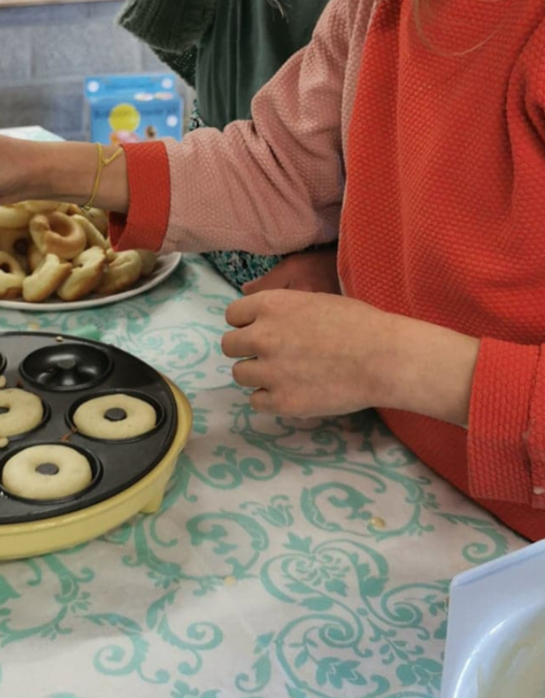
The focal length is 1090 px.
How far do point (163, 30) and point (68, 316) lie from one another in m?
0.57

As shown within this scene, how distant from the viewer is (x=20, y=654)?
617mm

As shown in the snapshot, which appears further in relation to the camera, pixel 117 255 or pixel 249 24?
pixel 249 24

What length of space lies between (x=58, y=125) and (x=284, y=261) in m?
2.10

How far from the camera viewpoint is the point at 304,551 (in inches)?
28.2

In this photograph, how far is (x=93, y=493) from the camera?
0.67 meters

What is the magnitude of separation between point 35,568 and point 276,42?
2.48ft

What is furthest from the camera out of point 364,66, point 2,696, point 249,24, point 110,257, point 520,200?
point 249,24

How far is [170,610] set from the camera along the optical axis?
2.15 feet

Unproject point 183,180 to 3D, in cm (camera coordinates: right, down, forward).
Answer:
(-8, -15, 97)

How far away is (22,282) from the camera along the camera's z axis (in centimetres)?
100

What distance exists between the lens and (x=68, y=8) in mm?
2799

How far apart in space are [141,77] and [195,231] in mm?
1898

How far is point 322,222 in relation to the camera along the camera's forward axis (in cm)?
103

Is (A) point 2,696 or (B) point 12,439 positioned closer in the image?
(A) point 2,696

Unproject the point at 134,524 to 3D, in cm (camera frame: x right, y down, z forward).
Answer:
(-9, 11, 72)

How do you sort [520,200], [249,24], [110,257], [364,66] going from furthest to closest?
[249,24] → [110,257] → [364,66] → [520,200]

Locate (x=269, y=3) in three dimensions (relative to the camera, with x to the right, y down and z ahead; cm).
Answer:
(0, -40, 124)

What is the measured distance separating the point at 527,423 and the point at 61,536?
0.92 ft

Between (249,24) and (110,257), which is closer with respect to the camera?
(110,257)

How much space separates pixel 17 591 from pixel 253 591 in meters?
0.14

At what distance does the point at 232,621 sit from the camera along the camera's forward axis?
2.14 ft

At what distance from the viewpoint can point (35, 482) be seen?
68cm
